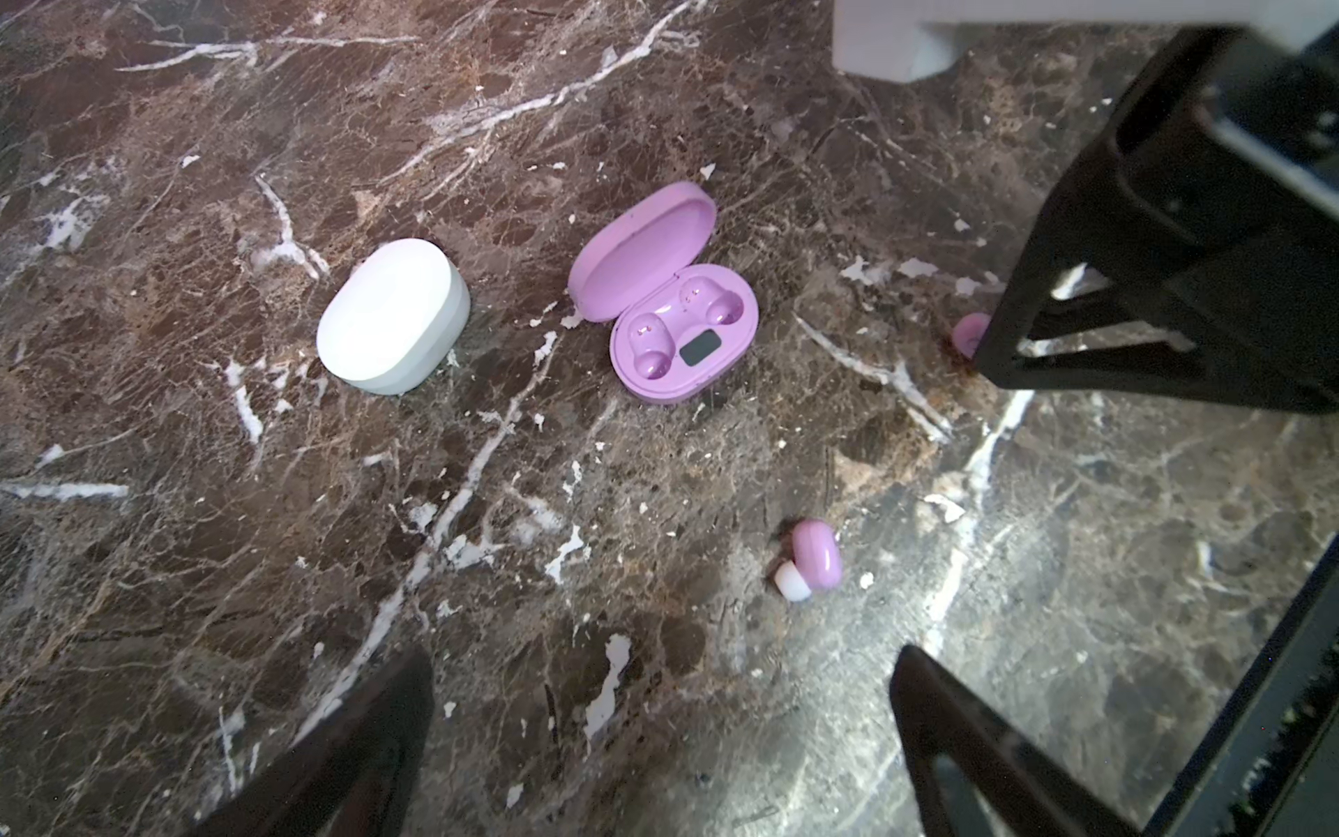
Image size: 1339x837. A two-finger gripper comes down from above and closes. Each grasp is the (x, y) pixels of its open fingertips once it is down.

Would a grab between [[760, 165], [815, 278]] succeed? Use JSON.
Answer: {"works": false, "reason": "misses"}

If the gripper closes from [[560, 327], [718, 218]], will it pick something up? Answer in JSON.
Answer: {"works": true}

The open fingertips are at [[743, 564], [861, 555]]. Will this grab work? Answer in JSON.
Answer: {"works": true}

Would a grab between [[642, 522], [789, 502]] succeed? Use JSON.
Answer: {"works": false, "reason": "slips"}

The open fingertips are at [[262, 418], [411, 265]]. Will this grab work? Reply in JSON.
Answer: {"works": false, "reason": "finger_hits_object"}

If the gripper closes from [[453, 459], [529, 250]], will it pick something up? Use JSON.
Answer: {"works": false, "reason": "misses"}

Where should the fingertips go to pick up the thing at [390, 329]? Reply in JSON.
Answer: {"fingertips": [[370, 437], [450, 234]]}

